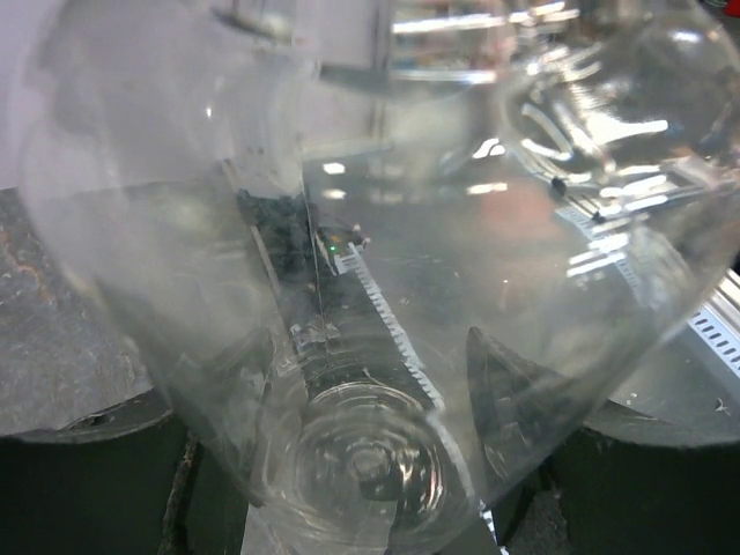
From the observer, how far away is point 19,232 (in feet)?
2.064

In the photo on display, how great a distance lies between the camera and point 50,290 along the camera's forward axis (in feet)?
1.870

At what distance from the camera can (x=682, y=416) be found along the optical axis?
495 millimetres

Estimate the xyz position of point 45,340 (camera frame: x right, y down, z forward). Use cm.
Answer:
(-38.8, 7.1, 52.6)

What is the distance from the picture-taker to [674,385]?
20.46 inches

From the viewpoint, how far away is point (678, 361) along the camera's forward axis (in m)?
0.540

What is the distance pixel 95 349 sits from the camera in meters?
0.521

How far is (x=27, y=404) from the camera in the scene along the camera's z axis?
0.479 meters

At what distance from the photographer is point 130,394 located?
0.488 m

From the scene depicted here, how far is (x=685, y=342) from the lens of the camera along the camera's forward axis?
21.86 inches
